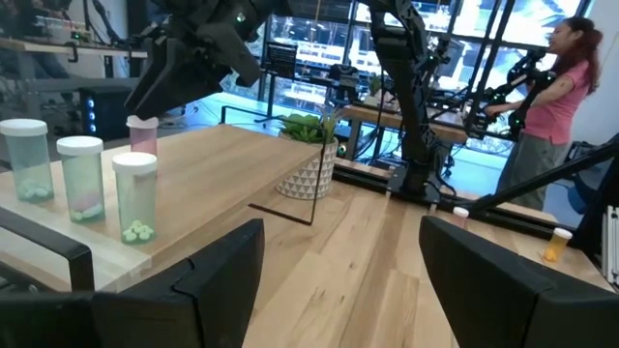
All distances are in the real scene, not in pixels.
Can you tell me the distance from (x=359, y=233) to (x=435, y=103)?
2.242 meters

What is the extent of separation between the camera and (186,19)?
0.289 meters

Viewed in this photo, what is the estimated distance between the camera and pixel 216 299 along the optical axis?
6.8 cm

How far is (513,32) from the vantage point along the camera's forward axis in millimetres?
3603

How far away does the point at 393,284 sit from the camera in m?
0.458

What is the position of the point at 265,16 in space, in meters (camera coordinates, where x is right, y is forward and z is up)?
(-0.048, 0.320, 0.164)

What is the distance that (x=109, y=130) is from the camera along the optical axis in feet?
9.532

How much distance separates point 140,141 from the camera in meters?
0.306

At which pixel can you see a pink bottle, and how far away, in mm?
(142, 135), 303 mm

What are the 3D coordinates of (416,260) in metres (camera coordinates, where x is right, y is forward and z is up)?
(0.175, 0.527, -0.141)

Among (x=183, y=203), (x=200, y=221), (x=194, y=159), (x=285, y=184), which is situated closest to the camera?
(x=200, y=221)

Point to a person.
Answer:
[555,87]

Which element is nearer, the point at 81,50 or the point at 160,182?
the point at 160,182

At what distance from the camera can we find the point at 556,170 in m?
0.641

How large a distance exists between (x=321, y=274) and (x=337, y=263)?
0.132 ft

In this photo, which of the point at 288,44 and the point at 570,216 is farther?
the point at 288,44

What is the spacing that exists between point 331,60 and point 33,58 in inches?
116.43

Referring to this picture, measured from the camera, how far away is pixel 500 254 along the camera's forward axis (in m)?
0.075

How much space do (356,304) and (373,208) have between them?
31.2 centimetres
